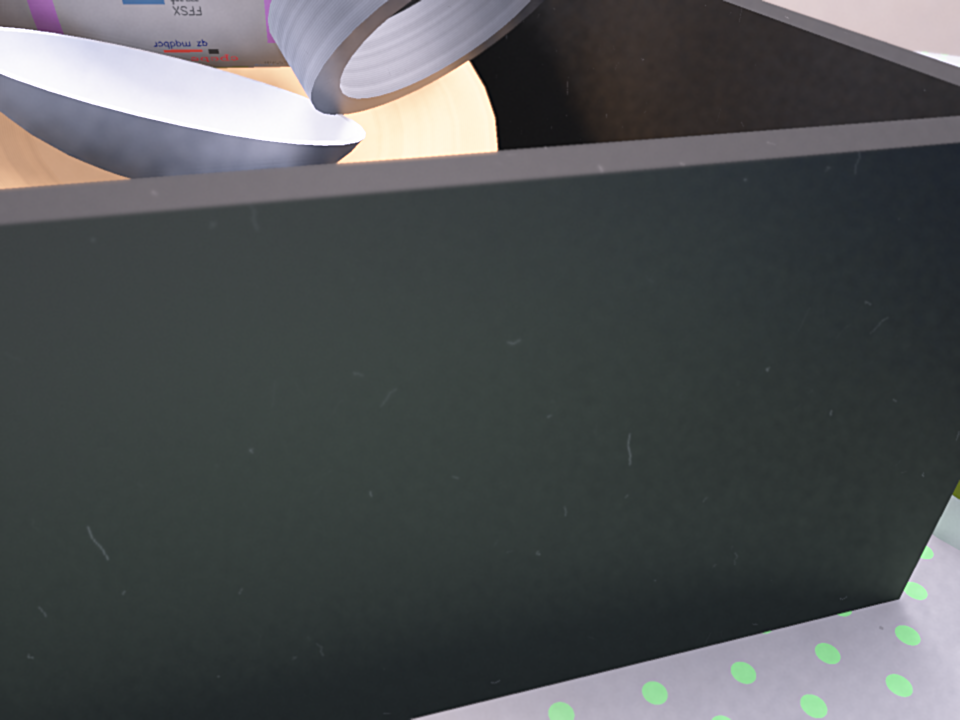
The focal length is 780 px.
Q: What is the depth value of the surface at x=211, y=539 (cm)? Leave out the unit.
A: 12.4
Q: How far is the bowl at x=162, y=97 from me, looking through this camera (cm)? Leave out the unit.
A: 26.6
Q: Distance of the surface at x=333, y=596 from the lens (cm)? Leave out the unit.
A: 13.9
